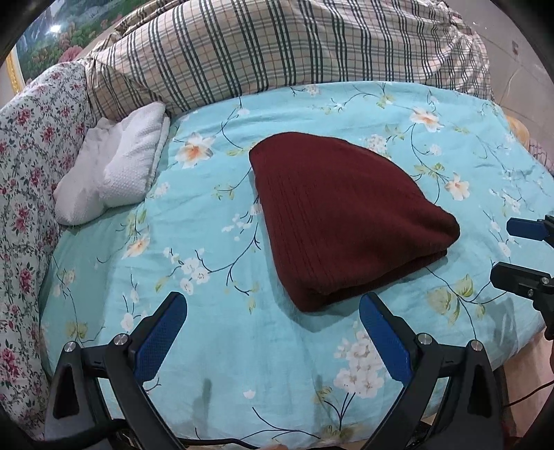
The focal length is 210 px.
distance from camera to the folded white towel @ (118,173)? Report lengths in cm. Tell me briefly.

About 34.5 cm.

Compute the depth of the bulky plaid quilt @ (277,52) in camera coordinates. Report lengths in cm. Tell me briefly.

40.1 cm or so.

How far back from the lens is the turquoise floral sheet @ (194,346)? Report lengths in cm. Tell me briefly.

I'd say 20.8 cm.

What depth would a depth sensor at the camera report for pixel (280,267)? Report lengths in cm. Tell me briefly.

Looks like 20.3 cm.

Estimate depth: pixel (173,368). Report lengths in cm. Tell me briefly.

19.2 cm, roughly.

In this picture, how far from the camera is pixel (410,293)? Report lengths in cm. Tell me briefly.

Close to 20.3 cm.

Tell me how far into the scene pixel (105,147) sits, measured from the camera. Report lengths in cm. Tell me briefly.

The camera is 41.8 cm from pixel (105,147).

